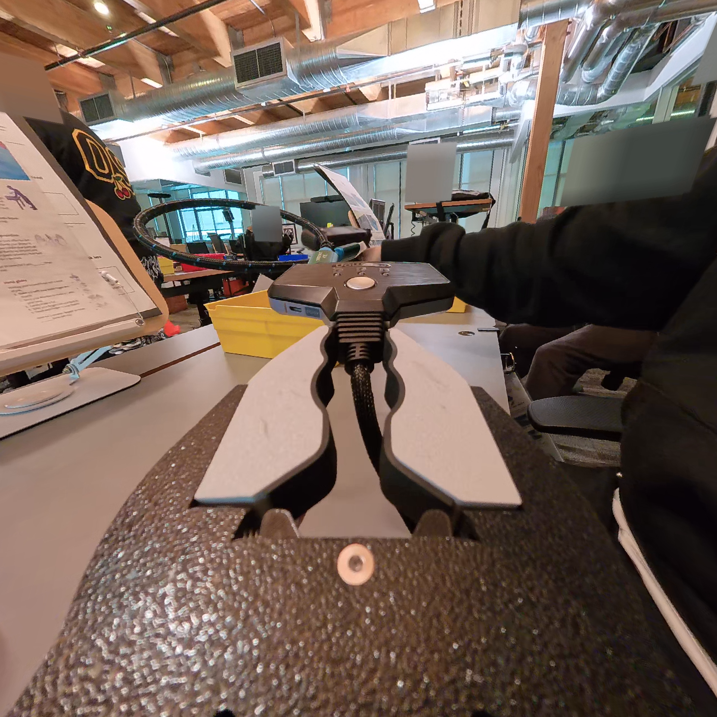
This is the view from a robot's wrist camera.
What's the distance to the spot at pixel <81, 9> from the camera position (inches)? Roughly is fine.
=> The spot at pixel <81, 9> lies at roughly 130 inches from the camera.
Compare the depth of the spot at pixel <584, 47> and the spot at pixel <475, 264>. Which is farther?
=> Given the spot at pixel <584, 47> and the spot at pixel <475, 264>, the farther one from the lens is the spot at pixel <584, 47>.
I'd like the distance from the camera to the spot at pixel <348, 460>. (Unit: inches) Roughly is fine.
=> Relative to the camera, the spot at pixel <348, 460> sits at a depth of 12 inches.
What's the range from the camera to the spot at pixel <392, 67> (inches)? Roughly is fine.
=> Seen from the camera, the spot at pixel <392, 67> lies at a depth of 122 inches.
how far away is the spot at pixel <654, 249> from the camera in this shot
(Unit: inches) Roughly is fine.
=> Looking through the camera, the spot at pixel <654, 249> is about 12 inches away.
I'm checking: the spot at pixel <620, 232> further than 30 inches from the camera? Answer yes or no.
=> No
